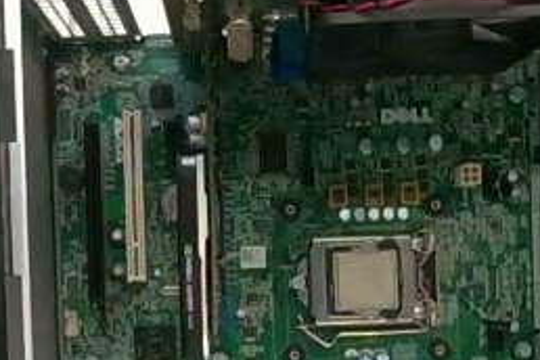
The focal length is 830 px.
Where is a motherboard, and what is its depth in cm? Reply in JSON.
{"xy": [312, 245], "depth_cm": 42.1}
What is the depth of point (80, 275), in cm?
42.6
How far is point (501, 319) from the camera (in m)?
0.423
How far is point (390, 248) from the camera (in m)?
0.418
